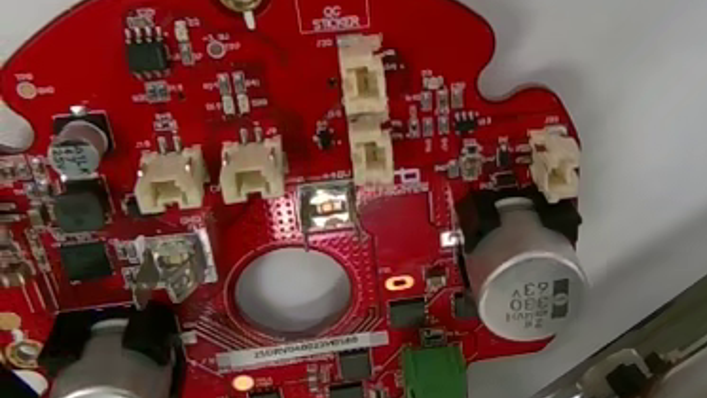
Estimate the camera's range to the silver cylinder at column 522, row 275. No need to be exact. Around 10 centimeters.
Does the silver cylinder at column 522, row 275 surpass 4 centimeters in width? no
